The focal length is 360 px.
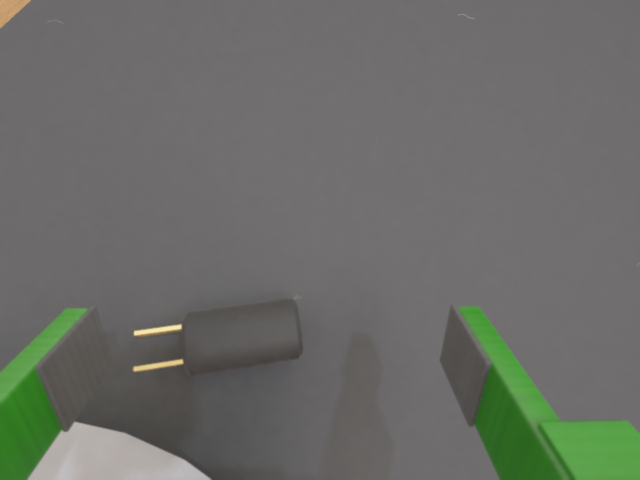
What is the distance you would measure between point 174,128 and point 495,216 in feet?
0.565

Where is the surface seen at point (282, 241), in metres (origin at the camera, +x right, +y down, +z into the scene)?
(-0.018, 0.001, 0.168)

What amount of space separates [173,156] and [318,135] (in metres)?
0.074

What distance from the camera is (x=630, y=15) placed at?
0.870ft

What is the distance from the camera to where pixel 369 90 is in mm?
207

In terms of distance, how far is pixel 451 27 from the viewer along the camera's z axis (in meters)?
0.235

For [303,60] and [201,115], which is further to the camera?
[303,60]

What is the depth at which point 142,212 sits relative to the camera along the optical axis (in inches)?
6.46

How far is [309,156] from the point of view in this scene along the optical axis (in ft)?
0.611

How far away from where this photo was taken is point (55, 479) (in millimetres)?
114

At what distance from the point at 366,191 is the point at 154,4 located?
0.167m

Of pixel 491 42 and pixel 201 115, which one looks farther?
pixel 491 42

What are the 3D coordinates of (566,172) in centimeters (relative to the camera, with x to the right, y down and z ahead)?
(14.1, -3.8, 20.5)

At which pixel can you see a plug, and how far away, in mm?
(235, 337), 130 mm

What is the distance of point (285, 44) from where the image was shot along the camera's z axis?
211 millimetres

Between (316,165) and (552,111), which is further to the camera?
(552,111)

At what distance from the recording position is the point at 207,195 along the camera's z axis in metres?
0.171

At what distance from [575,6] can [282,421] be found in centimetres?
33.6
